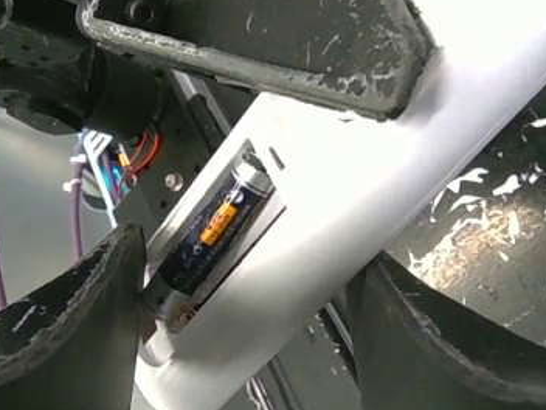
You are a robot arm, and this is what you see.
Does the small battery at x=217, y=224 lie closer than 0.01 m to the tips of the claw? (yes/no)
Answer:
No.
